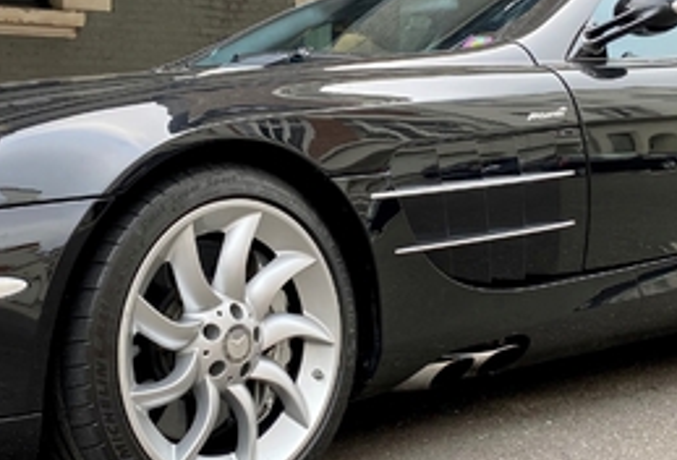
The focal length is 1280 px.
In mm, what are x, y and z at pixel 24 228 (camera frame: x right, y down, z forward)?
(-620, -3, 2502)

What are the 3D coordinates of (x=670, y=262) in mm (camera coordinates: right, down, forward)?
(966, 93, 3804)

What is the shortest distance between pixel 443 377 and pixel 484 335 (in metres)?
0.22

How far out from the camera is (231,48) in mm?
4162

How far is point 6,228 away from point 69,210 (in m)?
0.13

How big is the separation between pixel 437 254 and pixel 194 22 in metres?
6.19

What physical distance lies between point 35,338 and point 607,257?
5.67 ft

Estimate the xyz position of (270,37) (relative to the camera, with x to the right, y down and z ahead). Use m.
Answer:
(-0.22, -0.62, 4.10)

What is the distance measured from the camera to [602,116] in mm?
3596

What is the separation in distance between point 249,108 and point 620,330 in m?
1.40

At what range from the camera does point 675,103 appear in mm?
3847

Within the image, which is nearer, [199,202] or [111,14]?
[199,202]

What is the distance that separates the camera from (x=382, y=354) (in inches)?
121

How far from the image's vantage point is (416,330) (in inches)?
124

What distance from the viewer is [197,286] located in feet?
8.96

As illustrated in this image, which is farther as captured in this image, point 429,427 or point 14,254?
point 429,427

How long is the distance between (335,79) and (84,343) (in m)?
0.99

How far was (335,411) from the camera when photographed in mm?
2967

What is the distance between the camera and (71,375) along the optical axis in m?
2.56

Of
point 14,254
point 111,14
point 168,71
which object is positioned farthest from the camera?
point 111,14

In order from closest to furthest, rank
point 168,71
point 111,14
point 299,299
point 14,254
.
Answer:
point 14,254 → point 299,299 → point 168,71 → point 111,14

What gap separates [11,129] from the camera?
2614mm
